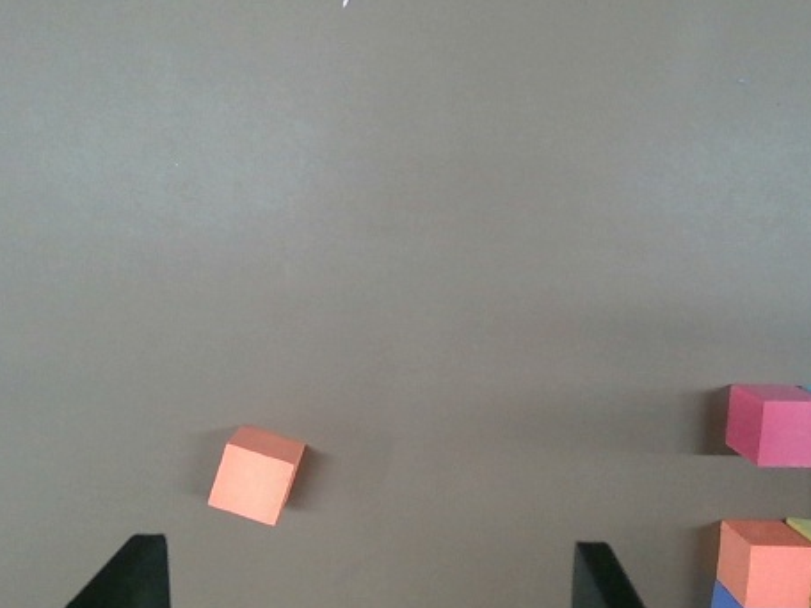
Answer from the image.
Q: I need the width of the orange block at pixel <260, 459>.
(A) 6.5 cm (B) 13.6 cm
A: A
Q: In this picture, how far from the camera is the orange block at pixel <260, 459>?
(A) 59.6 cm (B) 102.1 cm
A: A
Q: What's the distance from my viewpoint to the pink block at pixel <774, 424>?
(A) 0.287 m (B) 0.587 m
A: B
